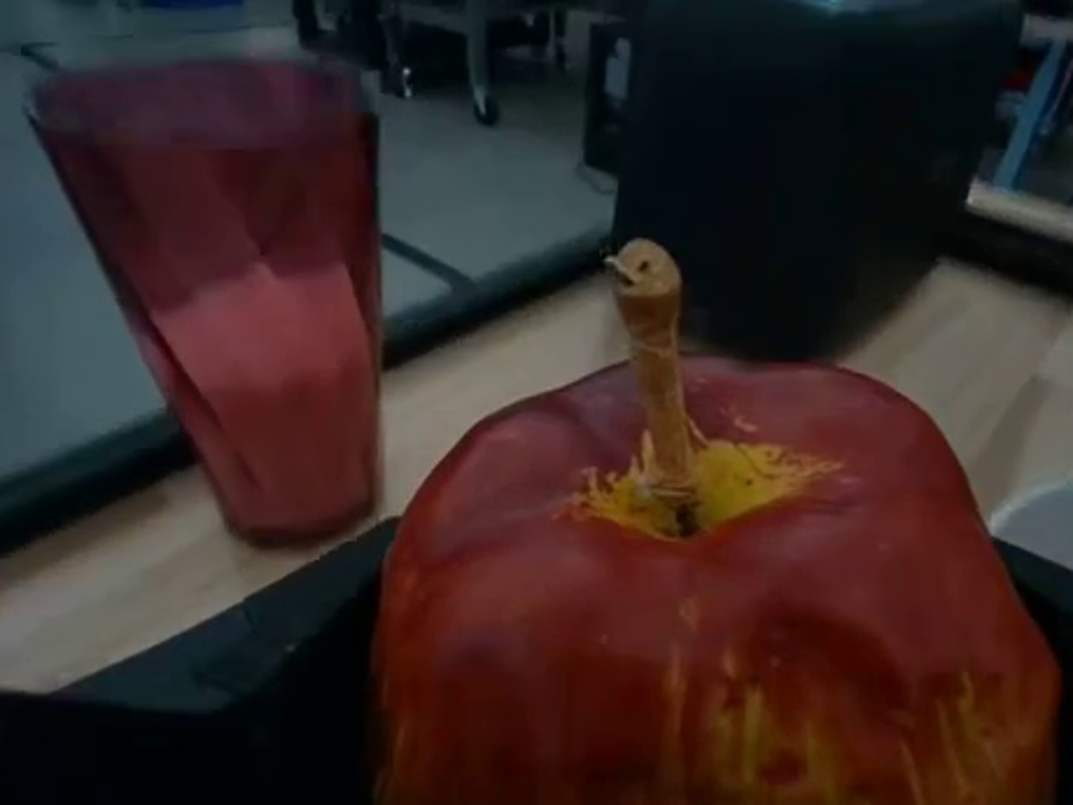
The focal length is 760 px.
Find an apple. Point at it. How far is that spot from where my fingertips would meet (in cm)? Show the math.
Where the fingertips would meet: at (693, 558), depth ~ 11.0 cm
Apple: at (700, 631), depth ~ 6.0 cm
Ahead = object depth - fingertip depth = 6.0 - 11.0 = -5.0 cm
Right of the fingertips ~ -0.4 cm
Down from the fingertips ~ -0.3 cm
Straight-line distance = sqrt(ahead**2 + right**2 + down**2) = sqrt((-5.0)**2 + (-0.4)**2 + (-0.3)**2) = 5.0 cm
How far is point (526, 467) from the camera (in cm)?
8.0
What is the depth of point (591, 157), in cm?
311.2
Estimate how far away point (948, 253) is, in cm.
55.6
